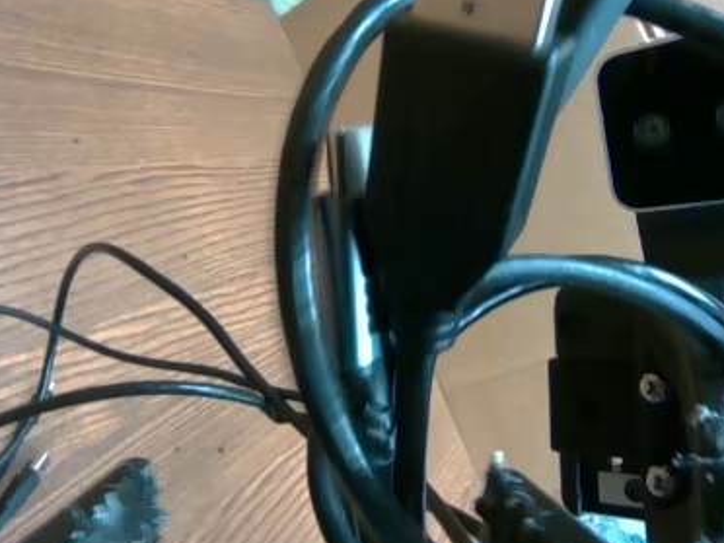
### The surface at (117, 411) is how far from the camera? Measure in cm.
Around 43.4 centimeters.

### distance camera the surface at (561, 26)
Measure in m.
Around 0.070 meters.

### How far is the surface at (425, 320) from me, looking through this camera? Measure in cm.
Around 7.6 centimeters.

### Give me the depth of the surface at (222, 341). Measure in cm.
Around 53.7 centimeters.

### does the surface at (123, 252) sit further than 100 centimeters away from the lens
No.

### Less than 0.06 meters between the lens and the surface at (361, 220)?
No.

